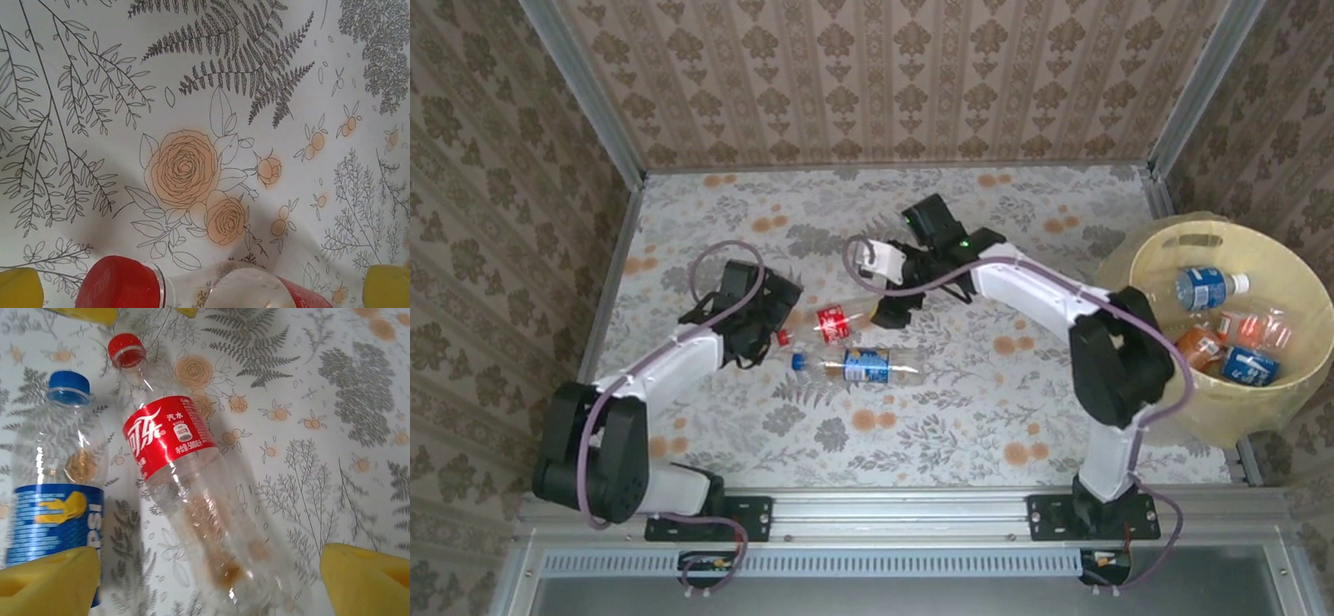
A string stretched from the point at (4, 97) to the tabletop at (359, 46) would measure 21 centimetres.
The point at (184, 231) has a depth from the camera of 16 centimetres.
Relative to the camera, the point at (4, 97) sits at a depth of 11 centimetres.
Seen from the camera, of the point at (403, 294) and the point at (303, 77) the further one is the point at (303, 77).
From the viewpoint of this photo, the tabletop at (359, 46) is 22 centimetres away.
The point at (275, 216) has a depth from the camera of 20 centimetres.
By my estimate, the point at (284, 1) is 18 centimetres from the camera.
Relative to the camera, the point at (326, 51) sits at a depth of 20 centimetres.
